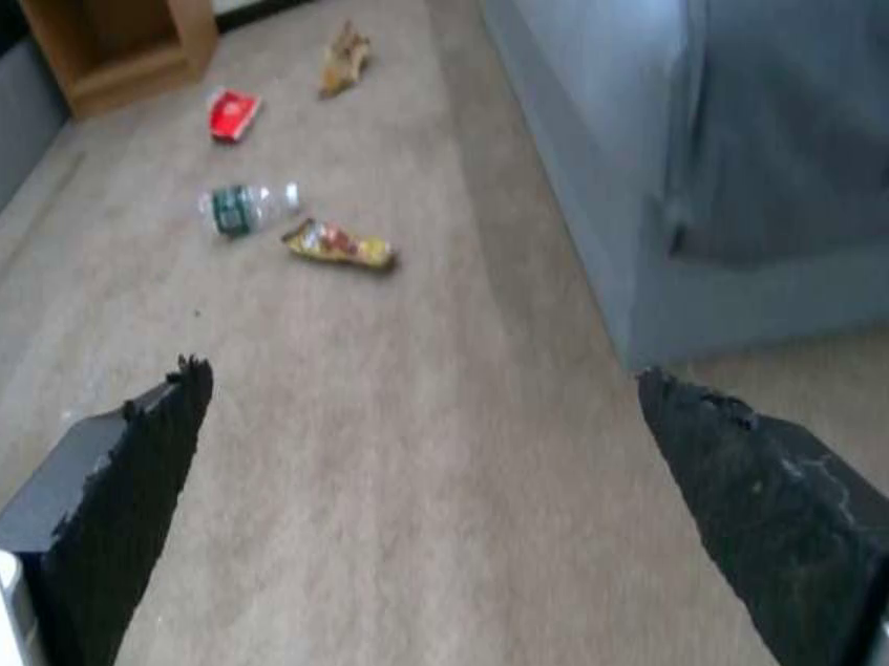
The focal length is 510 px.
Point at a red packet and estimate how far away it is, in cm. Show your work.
Position in the image: (233, 108)
Endpoints: (210, 111), (250, 121)
Size in pixels = √((250 − 210)² + (121 − 111)²) = 41 px
True size ≈ 9.4 cm
Distance from the camera = focal length × true size ÷ size in pixels = 510 × 9.4 ÷ 41 = 116.9 cm
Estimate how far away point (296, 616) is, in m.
0.480
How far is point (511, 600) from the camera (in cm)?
44.3
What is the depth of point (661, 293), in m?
0.476
